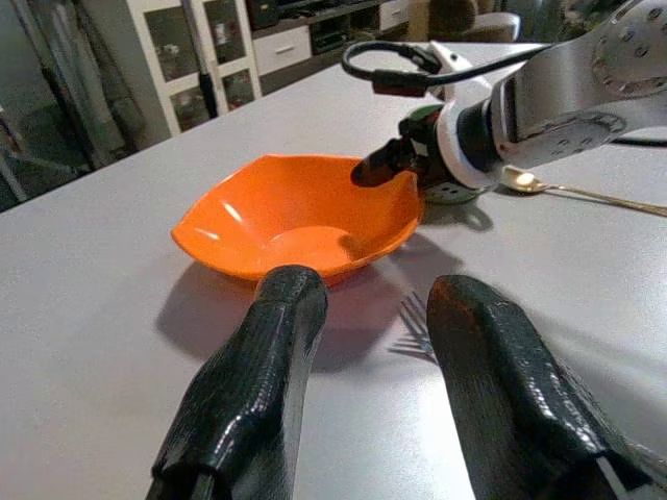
### Is pixel <288, 292> nearer the camera than the spoon at <542, 184> is?
[A] No [B] Yes
B

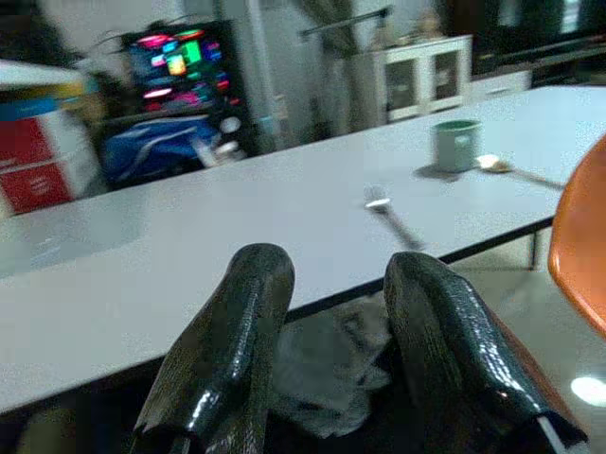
### Is pixel <78, 166> nearer the camera than pixel <127, 357> is?
[A] Yes [B] No
B

